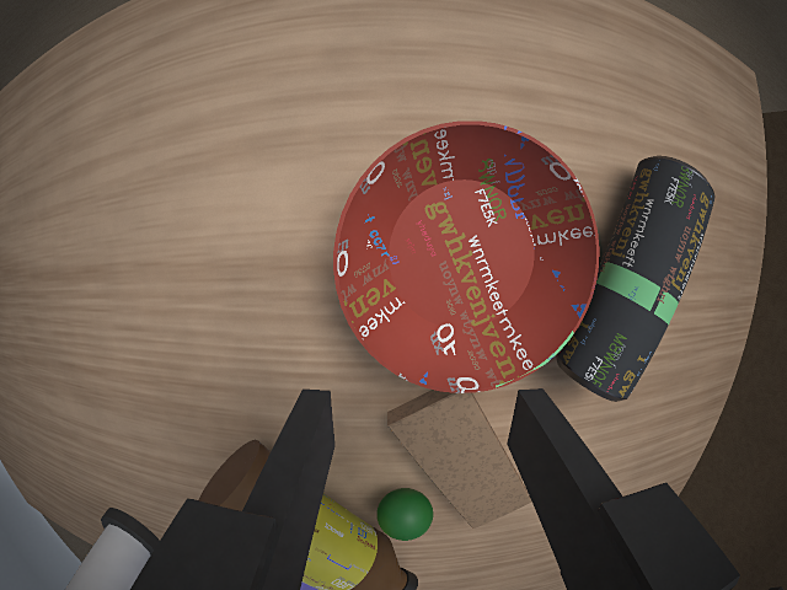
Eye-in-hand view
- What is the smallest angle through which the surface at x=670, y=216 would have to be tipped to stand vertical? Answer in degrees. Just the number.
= 51
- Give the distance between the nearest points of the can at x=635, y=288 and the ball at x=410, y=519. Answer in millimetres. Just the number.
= 126
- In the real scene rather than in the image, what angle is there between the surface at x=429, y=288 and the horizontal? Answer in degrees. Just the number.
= 0
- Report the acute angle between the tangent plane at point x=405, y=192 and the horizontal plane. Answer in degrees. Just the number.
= 49
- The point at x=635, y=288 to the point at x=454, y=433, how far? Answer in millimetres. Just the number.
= 129
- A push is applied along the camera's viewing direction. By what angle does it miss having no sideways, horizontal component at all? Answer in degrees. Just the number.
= 15
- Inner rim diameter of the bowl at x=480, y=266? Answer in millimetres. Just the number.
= 121
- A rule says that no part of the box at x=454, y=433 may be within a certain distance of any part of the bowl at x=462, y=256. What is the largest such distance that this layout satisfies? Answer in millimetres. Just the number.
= 18
